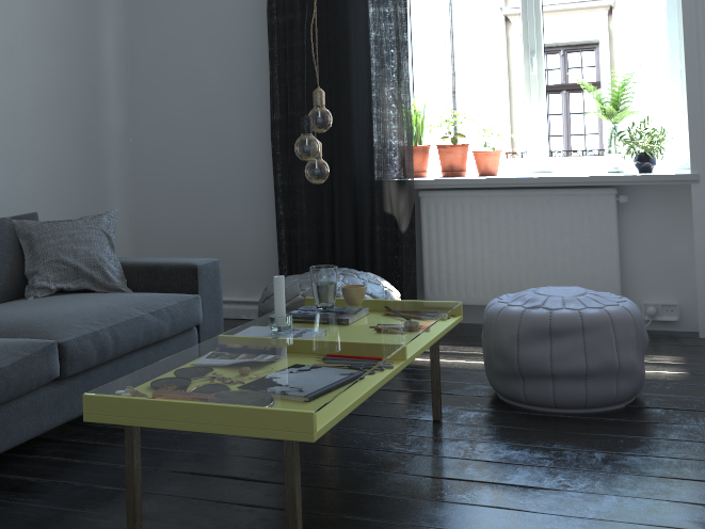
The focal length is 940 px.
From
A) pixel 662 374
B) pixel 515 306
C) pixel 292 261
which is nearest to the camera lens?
pixel 515 306

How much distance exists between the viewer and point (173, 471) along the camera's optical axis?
2996 millimetres

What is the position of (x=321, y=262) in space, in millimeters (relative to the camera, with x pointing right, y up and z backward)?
(-166, 12, -5079)

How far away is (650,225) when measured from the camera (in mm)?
4731

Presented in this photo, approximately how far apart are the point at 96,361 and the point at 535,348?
1.54 metres

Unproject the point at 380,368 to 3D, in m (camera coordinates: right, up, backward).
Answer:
(0.07, -0.28, -2.67)

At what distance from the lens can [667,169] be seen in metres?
5.01

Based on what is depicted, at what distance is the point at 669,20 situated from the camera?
4885mm

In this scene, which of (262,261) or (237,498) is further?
(262,261)

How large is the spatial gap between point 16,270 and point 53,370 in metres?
1.05

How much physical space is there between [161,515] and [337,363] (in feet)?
21.9

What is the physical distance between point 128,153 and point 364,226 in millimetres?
1587

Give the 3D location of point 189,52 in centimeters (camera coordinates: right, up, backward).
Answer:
(-95, 122, -534)

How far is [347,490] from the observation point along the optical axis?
2.80 meters

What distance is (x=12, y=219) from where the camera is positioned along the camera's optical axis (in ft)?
13.4

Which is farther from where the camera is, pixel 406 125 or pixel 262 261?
pixel 262 261

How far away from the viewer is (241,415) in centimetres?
218

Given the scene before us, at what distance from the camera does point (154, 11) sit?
5.39 meters

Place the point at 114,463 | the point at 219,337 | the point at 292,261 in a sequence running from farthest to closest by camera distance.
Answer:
the point at 219,337
the point at 292,261
the point at 114,463

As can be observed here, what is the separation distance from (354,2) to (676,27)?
170 centimetres

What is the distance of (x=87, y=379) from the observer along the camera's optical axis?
3334 mm

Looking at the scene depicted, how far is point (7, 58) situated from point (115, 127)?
3.22 ft

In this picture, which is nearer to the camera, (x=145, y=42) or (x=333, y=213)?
(x=333, y=213)
